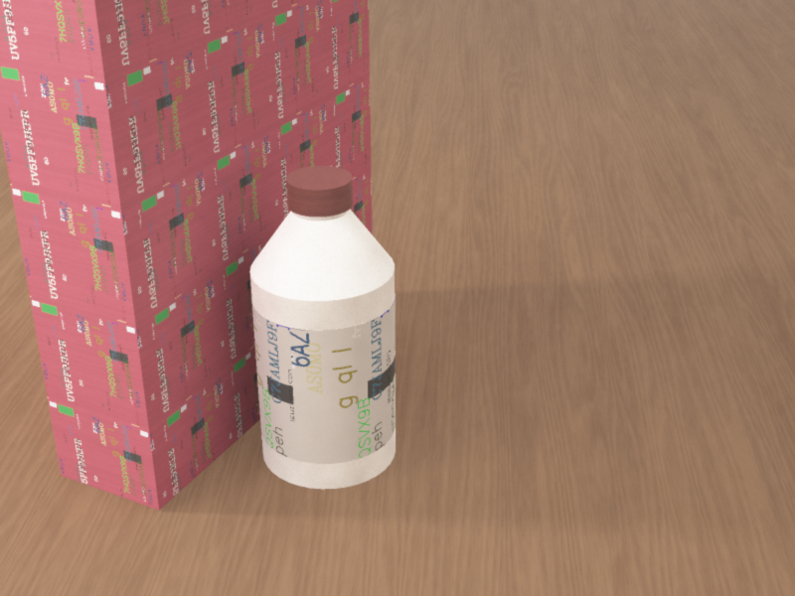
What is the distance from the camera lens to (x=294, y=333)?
51.1 cm

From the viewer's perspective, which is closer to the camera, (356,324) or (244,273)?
(356,324)

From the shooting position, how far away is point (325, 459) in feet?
1.775

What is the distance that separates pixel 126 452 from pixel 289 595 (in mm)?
107

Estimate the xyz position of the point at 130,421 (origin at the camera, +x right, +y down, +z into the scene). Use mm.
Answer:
(-122, 57, 516)

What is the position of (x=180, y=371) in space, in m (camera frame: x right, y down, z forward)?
(-0.101, 0.034, 0.525)

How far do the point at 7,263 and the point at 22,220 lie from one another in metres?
0.301

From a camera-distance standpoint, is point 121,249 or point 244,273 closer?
point 121,249

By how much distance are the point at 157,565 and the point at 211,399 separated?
0.089 m

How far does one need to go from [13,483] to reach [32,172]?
0.167 meters

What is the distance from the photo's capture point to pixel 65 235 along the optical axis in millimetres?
485

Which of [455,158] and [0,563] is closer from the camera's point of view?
[0,563]

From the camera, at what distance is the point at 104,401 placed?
519 mm

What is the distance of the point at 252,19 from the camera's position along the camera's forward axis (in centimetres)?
51.8

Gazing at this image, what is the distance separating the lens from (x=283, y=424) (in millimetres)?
539

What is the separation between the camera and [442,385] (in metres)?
0.633

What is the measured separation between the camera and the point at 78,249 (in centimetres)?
48.4
